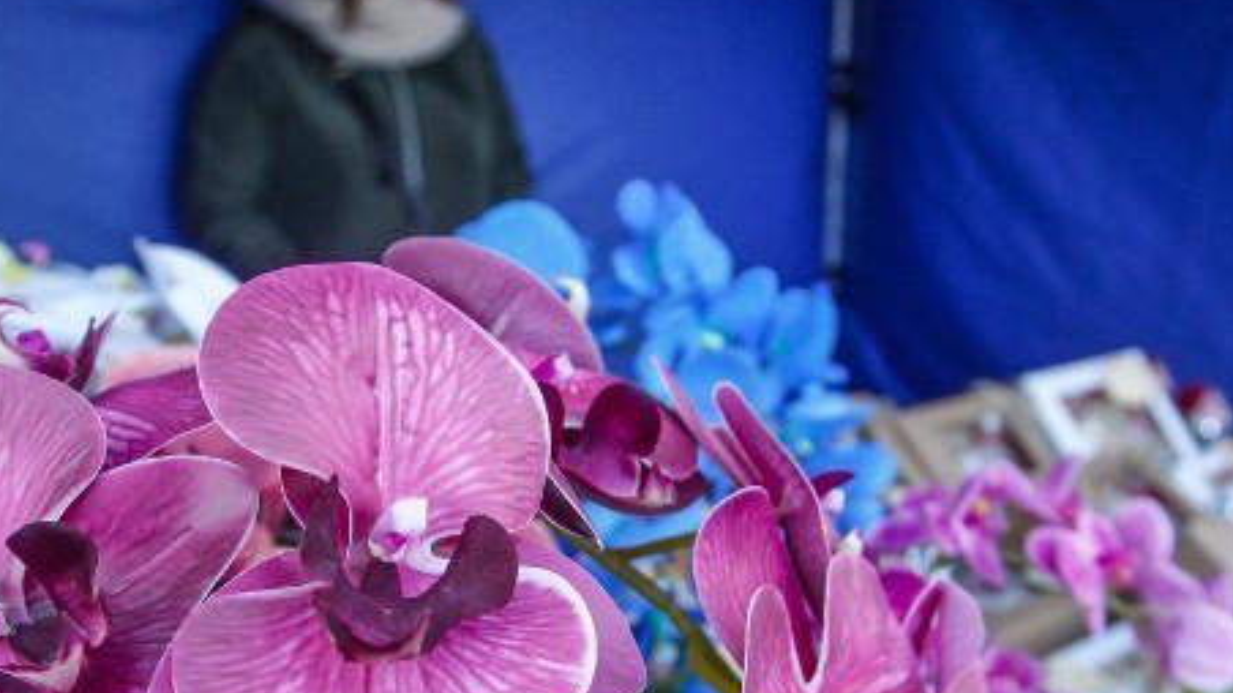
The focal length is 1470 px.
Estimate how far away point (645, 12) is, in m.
2.962
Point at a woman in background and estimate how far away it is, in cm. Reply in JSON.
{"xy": [347, 75], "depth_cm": 199.9}
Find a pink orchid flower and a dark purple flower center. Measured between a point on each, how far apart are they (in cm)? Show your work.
Pink orchid flower: at (391, 555), depth ~ 25.1 cm
Dark purple flower center: at (383, 590), depth ~ 23.8 cm
Difference in the image plane ~ 0.5 cm
Depth difference = 25.1 - 23.8 = 1.3 cm
Straight-line distance = sqrt(difference in the image plane**2 + depth difference**2) = sqrt(0.5**2 + 1.3**2) = 1.4 cm
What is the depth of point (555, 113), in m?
2.859
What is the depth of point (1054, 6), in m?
2.841
